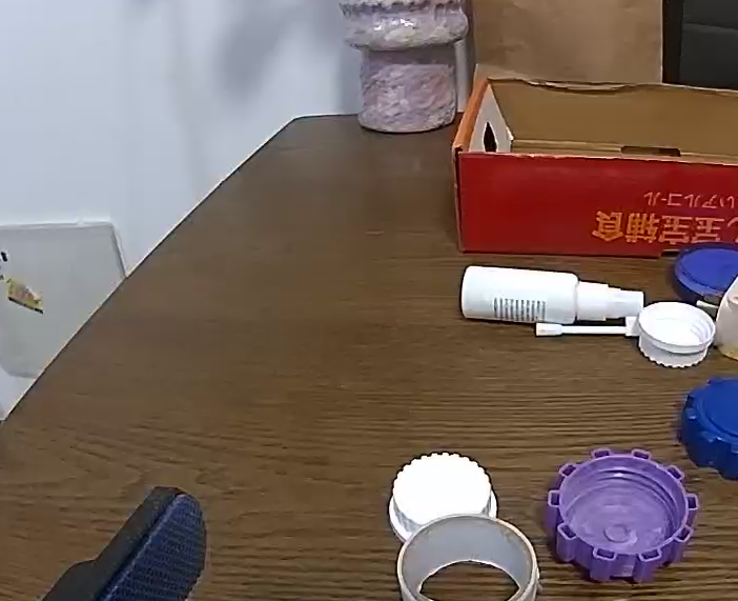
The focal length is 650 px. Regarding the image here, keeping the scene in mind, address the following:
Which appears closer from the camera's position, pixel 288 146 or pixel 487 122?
pixel 487 122

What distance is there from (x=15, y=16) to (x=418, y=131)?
2.167 ft

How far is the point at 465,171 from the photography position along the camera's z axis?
386 mm

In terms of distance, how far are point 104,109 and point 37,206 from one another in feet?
0.77

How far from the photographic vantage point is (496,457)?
262mm

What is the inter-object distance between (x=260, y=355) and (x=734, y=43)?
529mm

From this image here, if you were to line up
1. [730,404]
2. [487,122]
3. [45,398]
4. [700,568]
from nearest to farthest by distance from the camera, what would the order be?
[700,568] → [730,404] → [45,398] → [487,122]

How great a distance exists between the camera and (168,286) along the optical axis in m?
0.43

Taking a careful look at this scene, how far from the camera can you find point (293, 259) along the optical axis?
0.44 meters

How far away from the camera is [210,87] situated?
80.2 centimetres

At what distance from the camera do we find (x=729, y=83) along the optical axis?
545 millimetres

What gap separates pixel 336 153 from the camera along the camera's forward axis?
62.6cm

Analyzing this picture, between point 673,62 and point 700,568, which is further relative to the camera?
point 673,62

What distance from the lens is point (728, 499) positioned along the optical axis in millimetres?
220

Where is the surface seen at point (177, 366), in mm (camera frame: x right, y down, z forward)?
(-106, 36, 345)

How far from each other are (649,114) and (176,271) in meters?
0.43

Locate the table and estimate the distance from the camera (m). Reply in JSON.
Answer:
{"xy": [292, 288], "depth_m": 0.403}

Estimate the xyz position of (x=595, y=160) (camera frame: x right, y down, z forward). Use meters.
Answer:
(0.133, -0.084, 0.361)
